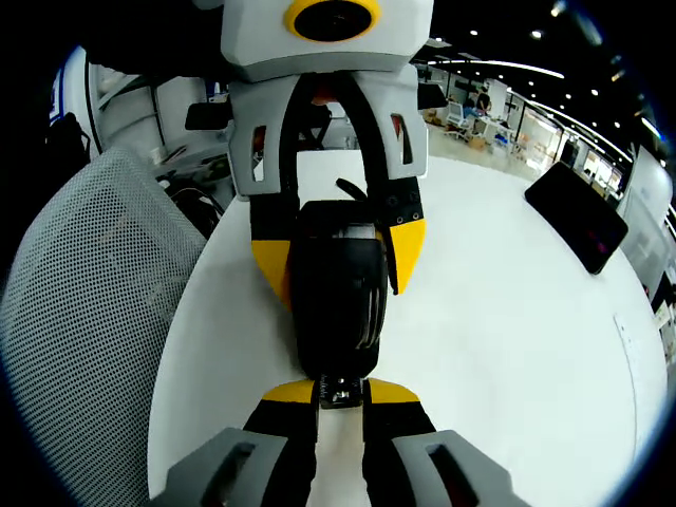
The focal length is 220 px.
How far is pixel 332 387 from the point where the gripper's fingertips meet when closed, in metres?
0.018

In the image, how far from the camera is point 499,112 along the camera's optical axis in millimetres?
2828

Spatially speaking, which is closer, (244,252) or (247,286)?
(247,286)

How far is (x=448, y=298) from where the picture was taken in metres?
0.161

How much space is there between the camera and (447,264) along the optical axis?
0.601 feet

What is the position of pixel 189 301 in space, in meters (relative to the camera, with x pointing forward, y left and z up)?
(0.162, 0.133, -0.029)

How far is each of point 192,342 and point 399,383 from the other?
0.497 feet

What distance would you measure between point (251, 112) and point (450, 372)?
18.7 cm

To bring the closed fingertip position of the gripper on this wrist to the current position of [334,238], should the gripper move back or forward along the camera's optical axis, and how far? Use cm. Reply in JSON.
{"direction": "back", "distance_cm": 3.1}

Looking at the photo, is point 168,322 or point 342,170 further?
point 342,170

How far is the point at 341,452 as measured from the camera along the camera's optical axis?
0.315ft

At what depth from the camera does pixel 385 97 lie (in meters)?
0.080

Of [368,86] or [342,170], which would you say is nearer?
[368,86]

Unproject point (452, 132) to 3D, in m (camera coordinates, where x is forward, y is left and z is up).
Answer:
(3.279, -2.087, 2.551)

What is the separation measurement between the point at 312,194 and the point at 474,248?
8.89 inches

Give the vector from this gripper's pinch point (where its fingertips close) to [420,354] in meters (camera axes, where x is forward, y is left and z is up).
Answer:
(0.009, -0.048, 0.004)

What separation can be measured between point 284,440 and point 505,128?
4.864m

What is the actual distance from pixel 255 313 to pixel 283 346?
3.6 centimetres

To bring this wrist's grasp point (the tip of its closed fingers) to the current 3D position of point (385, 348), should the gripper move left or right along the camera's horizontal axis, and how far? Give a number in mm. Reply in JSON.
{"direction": "right", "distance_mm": 24}

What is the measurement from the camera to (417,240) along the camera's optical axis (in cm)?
11.3

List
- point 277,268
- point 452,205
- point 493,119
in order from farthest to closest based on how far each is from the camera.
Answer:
point 493,119
point 452,205
point 277,268

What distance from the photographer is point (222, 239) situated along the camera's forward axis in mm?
217

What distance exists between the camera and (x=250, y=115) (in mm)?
82

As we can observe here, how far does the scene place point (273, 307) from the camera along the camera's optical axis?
0.161 meters

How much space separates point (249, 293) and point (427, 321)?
137mm

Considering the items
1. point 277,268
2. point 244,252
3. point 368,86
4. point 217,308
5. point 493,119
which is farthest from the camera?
point 493,119

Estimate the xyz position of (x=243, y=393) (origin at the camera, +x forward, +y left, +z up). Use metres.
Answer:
(0.117, 0.063, -0.080)
